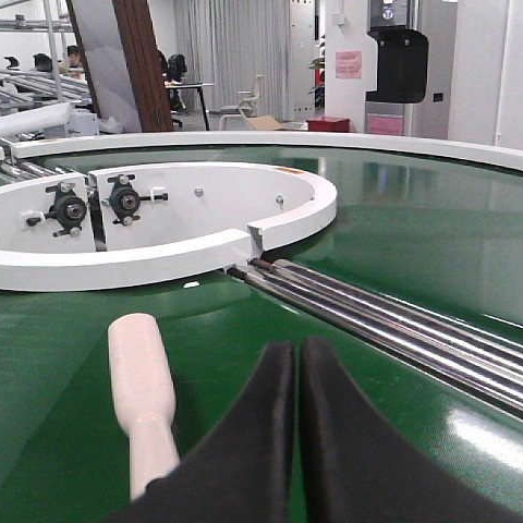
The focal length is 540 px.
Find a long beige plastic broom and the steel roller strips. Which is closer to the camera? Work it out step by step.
Long beige plastic broom: pixel (141, 365), depth ≈ 37.1 cm
Steel roller strips: pixel (434, 339), depth ≈ 51.1 cm
Compare the depths: 37.1 < 51.1
Answer: long beige plastic broom
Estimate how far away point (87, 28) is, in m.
2.163
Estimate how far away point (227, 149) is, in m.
1.626
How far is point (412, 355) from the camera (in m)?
0.485
